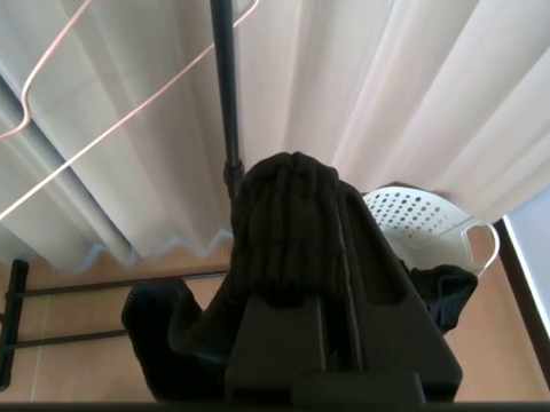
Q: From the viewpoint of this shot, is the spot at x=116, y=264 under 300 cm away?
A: Yes
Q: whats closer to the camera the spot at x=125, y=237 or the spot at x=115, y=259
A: The spot at x=125, y=237
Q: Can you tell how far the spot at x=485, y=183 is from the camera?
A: 115.2 cm
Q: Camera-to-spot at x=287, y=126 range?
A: 89.4 cm
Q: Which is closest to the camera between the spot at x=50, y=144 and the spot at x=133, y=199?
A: The spot at x=50, y=144
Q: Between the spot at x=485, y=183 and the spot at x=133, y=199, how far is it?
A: 106.3 cm
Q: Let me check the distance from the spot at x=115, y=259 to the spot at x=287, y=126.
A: 86.8 cm
